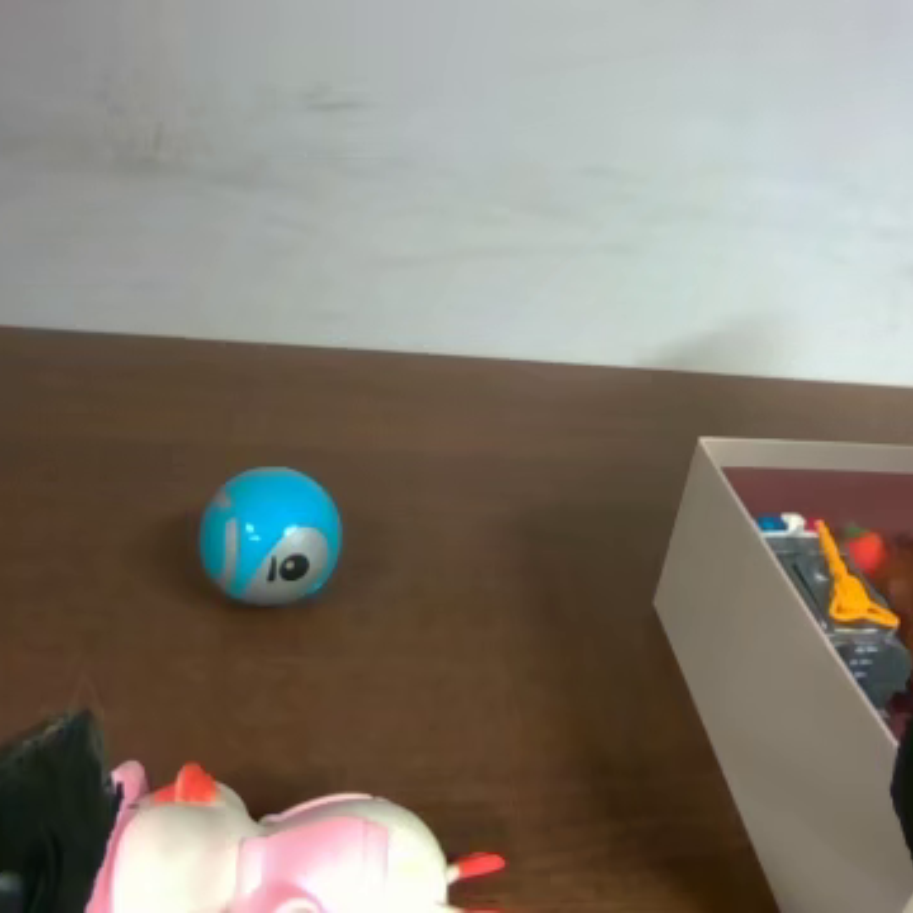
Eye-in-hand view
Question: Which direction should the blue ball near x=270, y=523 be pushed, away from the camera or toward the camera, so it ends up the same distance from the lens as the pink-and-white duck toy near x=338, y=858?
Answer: toward the camera

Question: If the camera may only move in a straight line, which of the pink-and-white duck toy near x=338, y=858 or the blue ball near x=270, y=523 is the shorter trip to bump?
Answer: the pink-and-white duck toy

